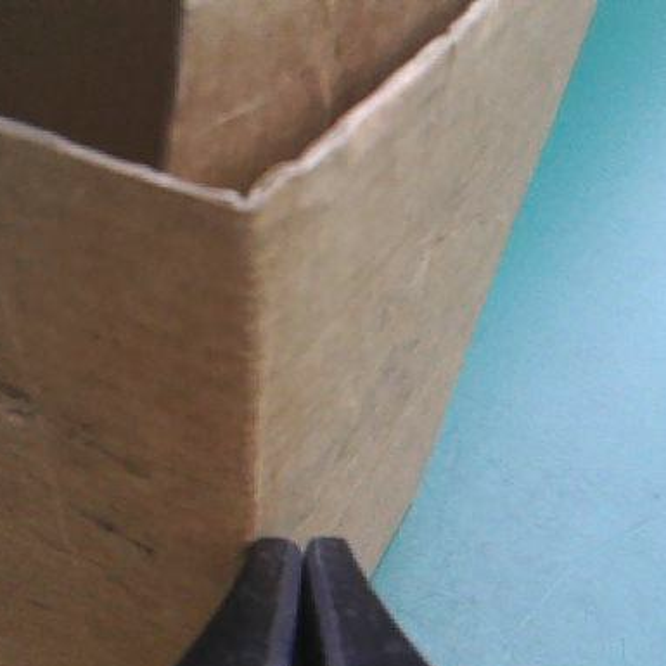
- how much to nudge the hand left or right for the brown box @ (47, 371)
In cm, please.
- Left: 3.2cm
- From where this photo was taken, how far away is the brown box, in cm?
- 10.8cm
